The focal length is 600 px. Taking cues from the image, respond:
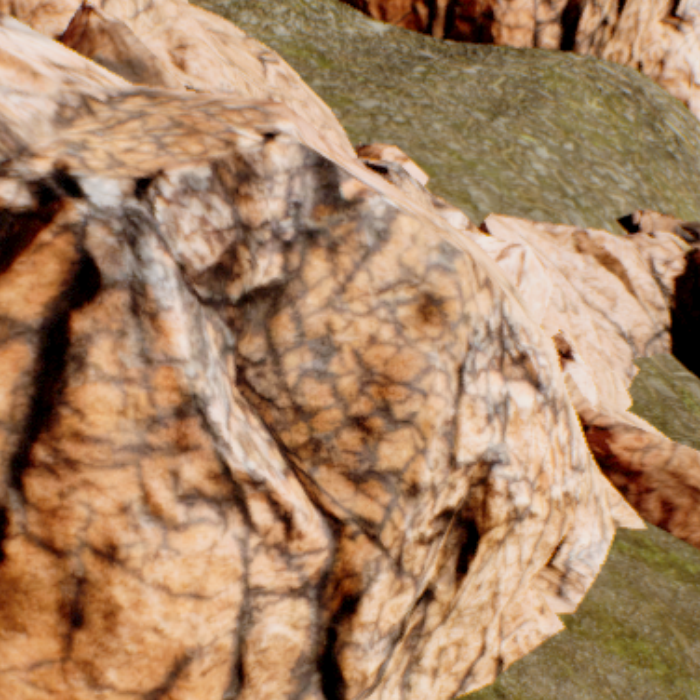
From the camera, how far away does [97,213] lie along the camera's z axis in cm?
632

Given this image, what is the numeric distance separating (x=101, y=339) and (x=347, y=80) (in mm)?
30771

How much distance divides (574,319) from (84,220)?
57.8 feet

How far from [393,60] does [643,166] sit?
15268 mm

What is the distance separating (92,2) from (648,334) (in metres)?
21.4

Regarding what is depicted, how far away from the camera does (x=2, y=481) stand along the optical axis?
575 cm

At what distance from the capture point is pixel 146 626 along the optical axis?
585 centimetres

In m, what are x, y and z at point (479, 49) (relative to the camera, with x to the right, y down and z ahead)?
(8.04, -18.86, 42.35)

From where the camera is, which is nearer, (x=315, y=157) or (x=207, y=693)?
(x=207, y=693)

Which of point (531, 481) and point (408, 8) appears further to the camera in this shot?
point (408, 8)

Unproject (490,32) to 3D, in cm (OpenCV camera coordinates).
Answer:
(888, -2022, 4319)

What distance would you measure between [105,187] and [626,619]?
11.8 metres

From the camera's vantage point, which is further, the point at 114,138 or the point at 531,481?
the point at 531,481

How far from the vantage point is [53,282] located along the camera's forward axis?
5.92 metres

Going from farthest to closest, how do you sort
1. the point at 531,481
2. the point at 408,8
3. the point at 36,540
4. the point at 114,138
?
the point at 408,8
the point at 531,481
the point at 114,138
the point at 36,540

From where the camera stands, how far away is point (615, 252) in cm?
2352

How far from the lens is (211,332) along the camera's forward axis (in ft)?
22.6

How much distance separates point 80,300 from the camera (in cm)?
587

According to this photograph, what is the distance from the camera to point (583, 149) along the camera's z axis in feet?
111

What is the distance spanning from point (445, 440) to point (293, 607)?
2802 mm

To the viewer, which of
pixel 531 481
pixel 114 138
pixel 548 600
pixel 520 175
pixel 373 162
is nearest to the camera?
pixel 114 138

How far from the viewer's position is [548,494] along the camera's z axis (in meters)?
9.38

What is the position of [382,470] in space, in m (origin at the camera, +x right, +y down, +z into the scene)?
(0.37, 1.47, 7.08)
